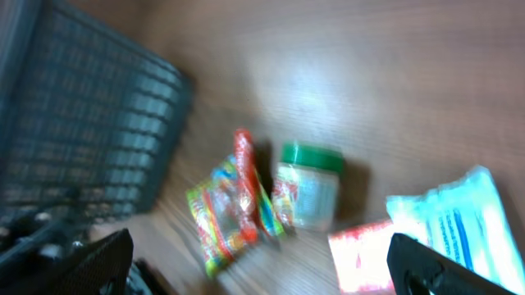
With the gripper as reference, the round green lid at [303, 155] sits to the right.
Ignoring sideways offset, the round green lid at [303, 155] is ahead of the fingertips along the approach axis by 6.8 in.
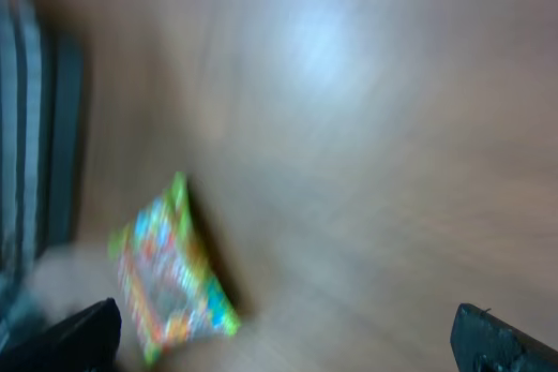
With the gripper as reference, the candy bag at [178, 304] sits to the left.
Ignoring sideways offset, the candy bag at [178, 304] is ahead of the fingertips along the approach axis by 6.7 in.
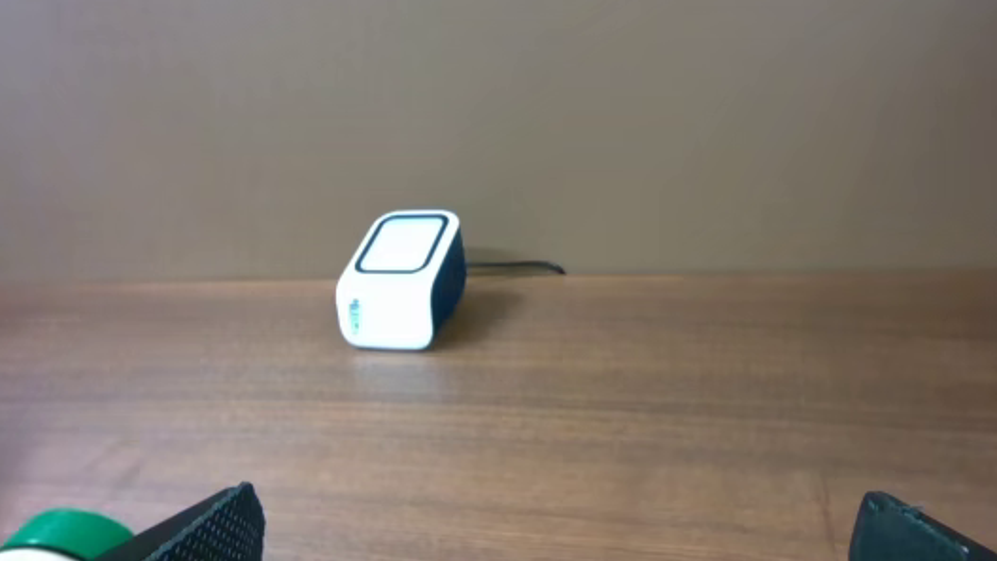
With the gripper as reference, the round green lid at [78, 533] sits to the left.
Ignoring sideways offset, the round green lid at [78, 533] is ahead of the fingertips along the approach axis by 5.2 in.
